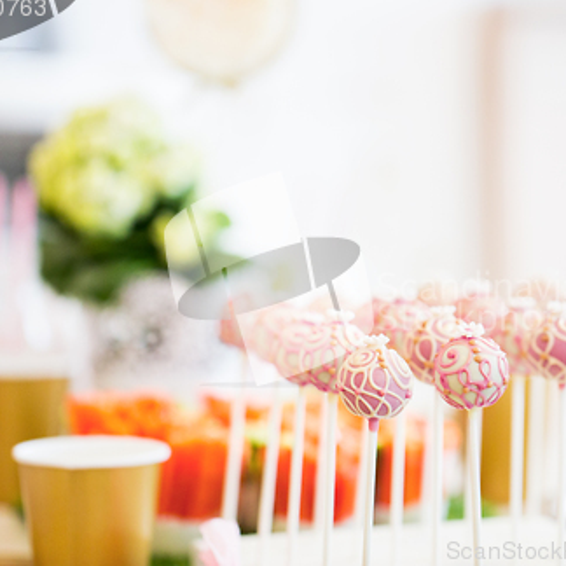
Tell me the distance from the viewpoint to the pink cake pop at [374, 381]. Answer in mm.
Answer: Depth: 698 millimeters.
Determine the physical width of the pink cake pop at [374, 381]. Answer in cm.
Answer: 3.9 centimeters, roughly.
